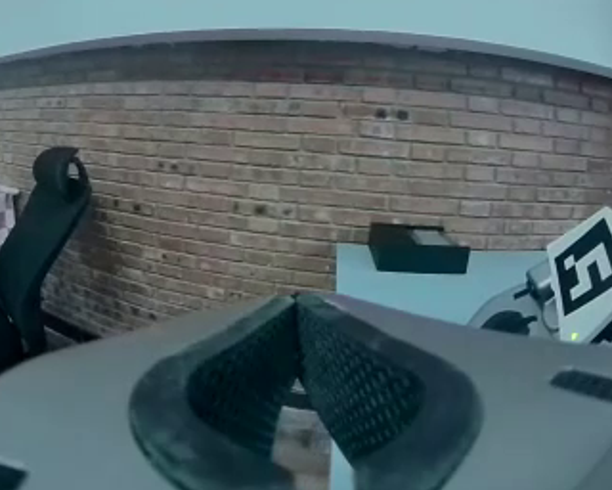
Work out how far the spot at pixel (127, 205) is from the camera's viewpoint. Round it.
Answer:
About 105 centimetres.
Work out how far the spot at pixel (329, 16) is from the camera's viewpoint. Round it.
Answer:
About 65 centimetres.
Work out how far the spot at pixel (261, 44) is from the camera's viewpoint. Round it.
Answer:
About 81 centimetres.
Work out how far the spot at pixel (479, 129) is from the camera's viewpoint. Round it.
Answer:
About 84 centimetres.
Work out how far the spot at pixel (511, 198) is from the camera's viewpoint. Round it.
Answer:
About 91 centimetres.
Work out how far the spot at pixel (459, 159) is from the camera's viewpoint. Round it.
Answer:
About 88 centimetres.
